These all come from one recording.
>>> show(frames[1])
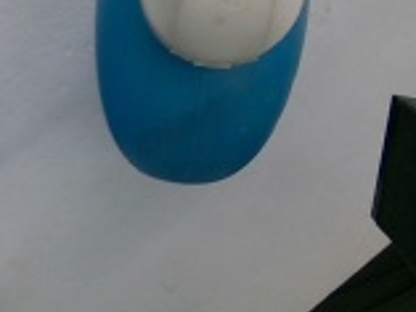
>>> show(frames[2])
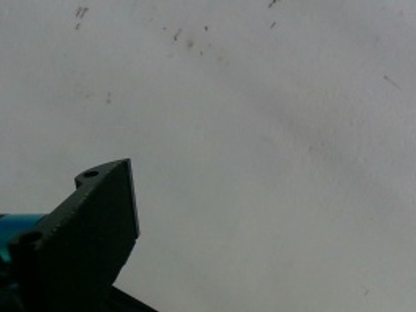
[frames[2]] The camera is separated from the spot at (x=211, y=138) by 25 cm.
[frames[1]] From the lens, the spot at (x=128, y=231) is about 31 cm away.
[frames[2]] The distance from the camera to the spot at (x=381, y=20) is 22 cm.
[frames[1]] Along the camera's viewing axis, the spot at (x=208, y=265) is 32 cm out.
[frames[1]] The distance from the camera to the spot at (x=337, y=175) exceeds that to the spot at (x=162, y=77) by 19 cm.
